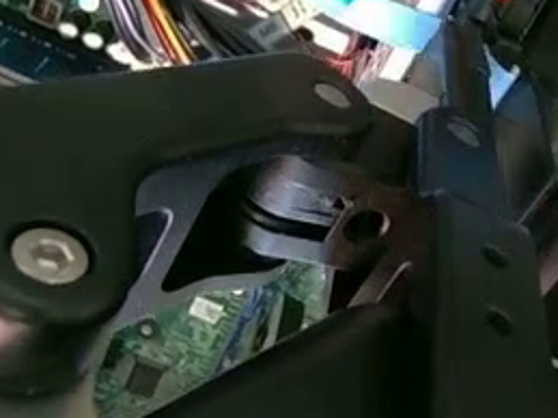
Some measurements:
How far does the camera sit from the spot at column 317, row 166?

4.2 inches

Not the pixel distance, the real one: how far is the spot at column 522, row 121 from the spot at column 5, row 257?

3.6 inches

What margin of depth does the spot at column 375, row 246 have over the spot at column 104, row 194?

1.2 inches

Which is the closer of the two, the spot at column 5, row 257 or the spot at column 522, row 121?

The spot at column 5, row 257

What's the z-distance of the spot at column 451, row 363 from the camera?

2.9 inches

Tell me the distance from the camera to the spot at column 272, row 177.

4.2 inches

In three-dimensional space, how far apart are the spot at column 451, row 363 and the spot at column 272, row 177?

1.6 inches

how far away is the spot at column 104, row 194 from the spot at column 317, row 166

1.3 inches

